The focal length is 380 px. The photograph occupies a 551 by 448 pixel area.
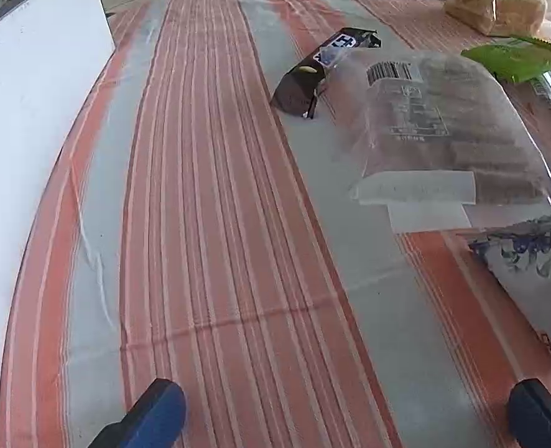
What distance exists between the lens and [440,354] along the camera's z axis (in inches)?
4.29

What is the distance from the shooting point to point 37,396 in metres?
0.120

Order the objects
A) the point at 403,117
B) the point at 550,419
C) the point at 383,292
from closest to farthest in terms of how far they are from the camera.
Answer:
the point at 550,419
the point at 383,292
the point at 403,117

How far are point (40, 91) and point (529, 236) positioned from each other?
0.914 feet

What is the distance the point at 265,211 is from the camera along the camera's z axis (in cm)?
15.9

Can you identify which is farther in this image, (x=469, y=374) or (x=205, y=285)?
(x=205, y=285)

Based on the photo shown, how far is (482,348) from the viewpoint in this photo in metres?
0.107

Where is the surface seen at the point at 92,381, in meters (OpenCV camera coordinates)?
(-0.070, 0.054, 0.121)

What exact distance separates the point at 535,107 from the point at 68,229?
0.267 metres

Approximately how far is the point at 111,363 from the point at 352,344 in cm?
8.7

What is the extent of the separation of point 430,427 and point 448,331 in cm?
3.3

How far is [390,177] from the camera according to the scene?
13.6cm

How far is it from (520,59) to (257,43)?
189 millimetres

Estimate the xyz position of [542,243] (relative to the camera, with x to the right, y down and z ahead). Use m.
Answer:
(0.085, 0.004, 0.102)

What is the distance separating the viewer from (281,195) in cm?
16.4

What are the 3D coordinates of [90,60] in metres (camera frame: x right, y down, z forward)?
(-0.162, -0.142, 0.279)

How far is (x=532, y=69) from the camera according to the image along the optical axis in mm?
189

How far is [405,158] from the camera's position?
0.138 m

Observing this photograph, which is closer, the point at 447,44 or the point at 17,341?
the point at 17,341

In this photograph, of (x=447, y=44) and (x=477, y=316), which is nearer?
(x=477, y=316)

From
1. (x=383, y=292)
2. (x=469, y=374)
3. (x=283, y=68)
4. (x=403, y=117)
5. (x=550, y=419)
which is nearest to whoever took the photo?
(x=550, y=419)

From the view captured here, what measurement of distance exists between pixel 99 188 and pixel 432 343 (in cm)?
17.4

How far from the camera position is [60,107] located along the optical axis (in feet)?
0.756
